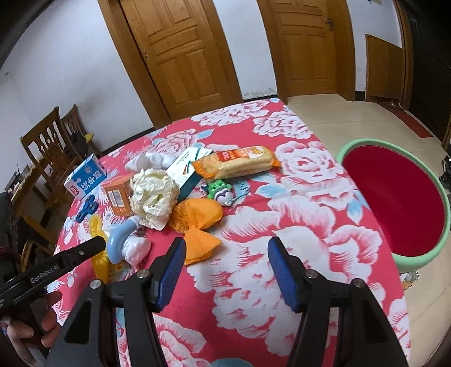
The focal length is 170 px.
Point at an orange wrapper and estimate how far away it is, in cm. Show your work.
Location: (193, 216)
Edge pixels: (188, 198), (211, 255)
Span in pixels = √((211 - 188)² + (255 - 198)²) = 61 px
Real span ≈ 6.0 cm
Depth = focal length × real span / span in pixels = 170 × 6.0 / 61 = 16.7 cm
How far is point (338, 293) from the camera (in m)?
0.063
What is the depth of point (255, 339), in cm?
10.0
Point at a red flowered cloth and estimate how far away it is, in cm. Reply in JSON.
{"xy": [227, 308], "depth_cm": 12.3}
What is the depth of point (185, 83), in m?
1.550
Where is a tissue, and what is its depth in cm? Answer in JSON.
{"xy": [155, 191], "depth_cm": 16.1}
